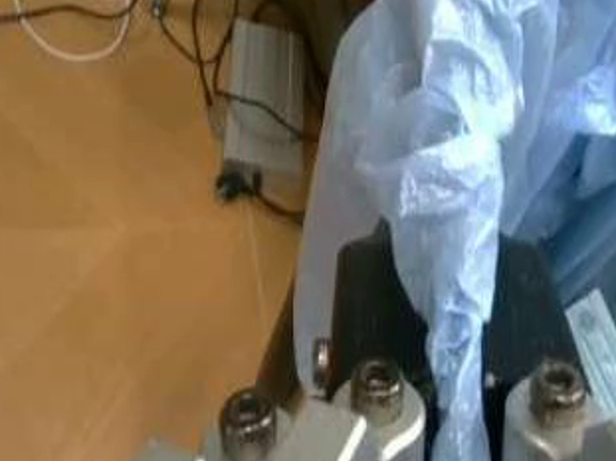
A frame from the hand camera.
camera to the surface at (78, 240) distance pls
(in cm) 101.6 cm
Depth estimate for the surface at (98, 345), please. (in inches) 37.6 in
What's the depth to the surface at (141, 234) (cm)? 104.5 cm
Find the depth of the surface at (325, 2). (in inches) 50.4 in
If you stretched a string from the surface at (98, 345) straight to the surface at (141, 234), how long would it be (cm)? 15.3 cm
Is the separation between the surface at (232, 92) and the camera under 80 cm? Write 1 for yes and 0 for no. 0
